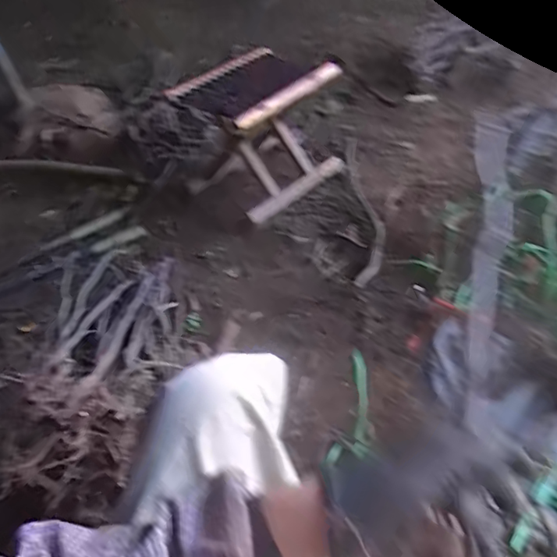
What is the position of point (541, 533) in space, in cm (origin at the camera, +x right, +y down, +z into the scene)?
(38.3, 37.1, 79.6)

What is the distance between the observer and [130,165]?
66.53 inches

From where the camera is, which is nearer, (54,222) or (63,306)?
(63,306)

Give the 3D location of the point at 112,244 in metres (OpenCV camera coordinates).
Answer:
(-0.441, -0.090, 1.453)

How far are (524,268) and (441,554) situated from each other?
0.886 m

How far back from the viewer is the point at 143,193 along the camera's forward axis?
5.052ft

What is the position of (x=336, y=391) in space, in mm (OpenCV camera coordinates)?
(111, 216, 1046)

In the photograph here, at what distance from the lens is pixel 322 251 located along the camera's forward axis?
126.2 cm

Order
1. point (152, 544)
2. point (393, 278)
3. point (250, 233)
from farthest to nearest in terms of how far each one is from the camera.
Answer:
point (250, 233), point (393, 278), point (152, 544)

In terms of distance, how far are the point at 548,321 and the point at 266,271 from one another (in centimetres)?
59.7

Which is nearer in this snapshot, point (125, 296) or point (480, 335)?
point (480, 335)

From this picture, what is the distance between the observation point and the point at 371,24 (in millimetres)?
2006

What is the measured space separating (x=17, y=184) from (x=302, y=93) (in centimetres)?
87.9

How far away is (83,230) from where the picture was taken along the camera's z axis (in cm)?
154.2

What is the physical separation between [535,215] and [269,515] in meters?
0.974

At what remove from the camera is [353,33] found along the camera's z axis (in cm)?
198.4

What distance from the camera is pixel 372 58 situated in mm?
1864

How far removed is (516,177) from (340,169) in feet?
1.464

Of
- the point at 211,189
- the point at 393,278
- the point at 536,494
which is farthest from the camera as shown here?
the point at 211,189

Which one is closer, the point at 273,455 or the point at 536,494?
the point at 273,455

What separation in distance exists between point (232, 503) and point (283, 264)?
0.931m

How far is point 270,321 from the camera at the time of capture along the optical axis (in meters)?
1.212

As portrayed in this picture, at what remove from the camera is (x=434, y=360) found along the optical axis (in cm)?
106.7
